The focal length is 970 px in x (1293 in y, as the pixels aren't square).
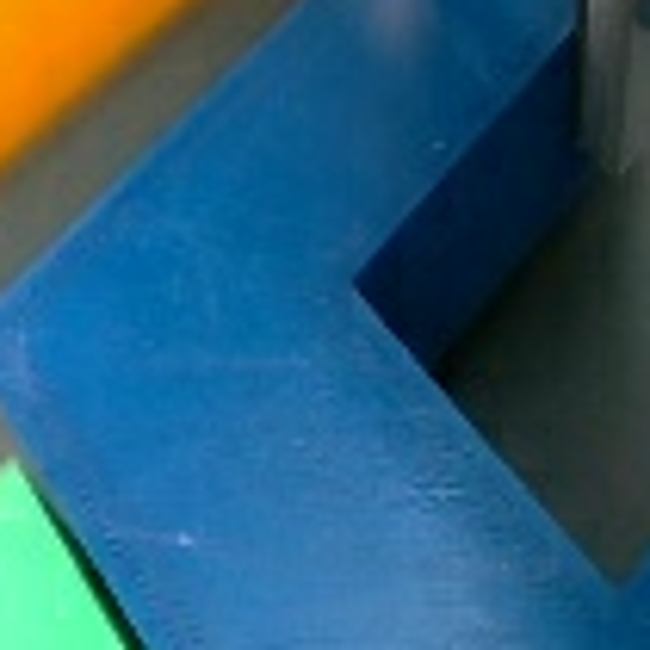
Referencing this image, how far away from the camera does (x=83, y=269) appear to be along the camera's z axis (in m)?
0.139

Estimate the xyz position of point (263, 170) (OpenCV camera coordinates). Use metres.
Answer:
(-0.008, -0.017, 0.141)

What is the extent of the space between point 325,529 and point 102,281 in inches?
1.68

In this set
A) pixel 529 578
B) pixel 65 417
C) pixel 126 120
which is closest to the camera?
pixel 529 578

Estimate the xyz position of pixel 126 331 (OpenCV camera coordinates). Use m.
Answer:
(-0.025, 0.000, 0.134)

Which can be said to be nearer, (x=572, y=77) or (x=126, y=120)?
(x=572, y=77)

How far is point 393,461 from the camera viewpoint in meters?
0.119

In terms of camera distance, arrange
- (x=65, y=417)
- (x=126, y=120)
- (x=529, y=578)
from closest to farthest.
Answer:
(x=529, y=578) → (x=65, y=417) → (x=126, y=120)

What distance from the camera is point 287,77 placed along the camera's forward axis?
14.7 cm

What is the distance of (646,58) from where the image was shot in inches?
5.24

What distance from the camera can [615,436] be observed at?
0.140m

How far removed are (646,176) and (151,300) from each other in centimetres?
8.1

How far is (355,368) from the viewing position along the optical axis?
0.411 ft

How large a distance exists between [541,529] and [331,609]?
2.5 cm

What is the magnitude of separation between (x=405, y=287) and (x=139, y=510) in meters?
0.044

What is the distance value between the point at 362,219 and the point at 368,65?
0.071 feet

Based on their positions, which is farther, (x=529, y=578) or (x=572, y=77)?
(x=572, y=77)

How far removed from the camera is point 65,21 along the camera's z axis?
6.91 inches

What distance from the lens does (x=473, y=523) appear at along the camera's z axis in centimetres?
11.4

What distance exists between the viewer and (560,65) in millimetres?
143

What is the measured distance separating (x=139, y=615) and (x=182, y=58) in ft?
0.303

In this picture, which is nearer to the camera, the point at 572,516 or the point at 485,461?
the point at 485,461

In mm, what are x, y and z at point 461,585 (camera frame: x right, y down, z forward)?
(16, 22, 111)
